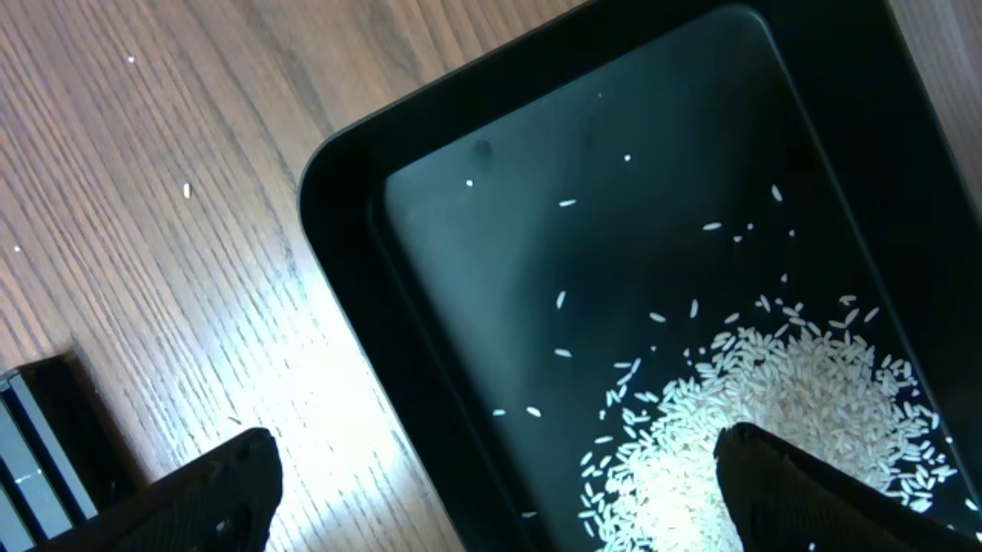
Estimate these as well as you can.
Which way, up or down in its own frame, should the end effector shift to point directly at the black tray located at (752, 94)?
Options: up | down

up

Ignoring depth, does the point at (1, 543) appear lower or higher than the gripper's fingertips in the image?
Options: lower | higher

lower

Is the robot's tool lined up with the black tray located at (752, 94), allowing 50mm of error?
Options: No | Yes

No

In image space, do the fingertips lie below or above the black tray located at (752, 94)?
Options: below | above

below

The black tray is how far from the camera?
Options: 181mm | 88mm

181mm

